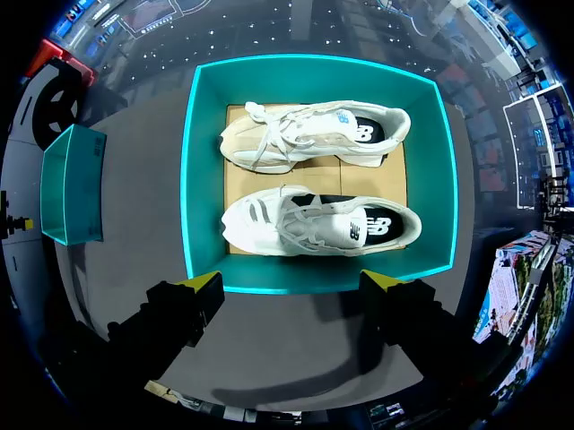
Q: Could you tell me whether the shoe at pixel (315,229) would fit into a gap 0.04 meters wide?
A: no
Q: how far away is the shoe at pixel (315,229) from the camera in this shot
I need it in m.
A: 0.236 meters
